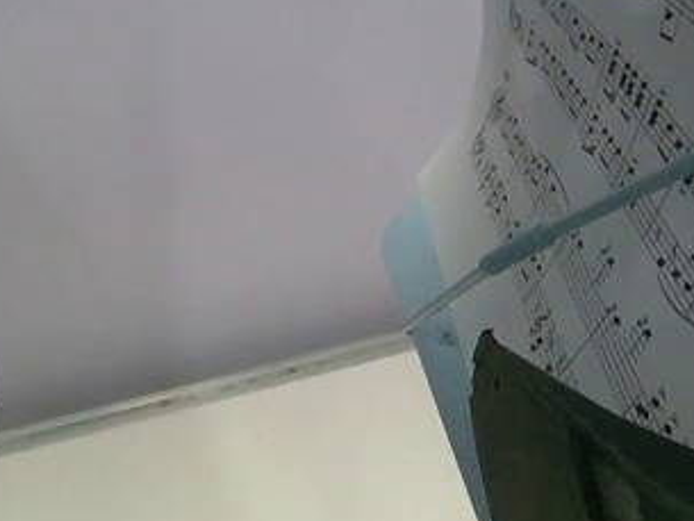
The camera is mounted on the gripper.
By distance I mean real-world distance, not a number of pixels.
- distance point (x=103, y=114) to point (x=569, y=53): 49.5 cm
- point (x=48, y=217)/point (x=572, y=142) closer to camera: Point (x=572, y=142)
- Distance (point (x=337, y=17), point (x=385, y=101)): 9.4 cm
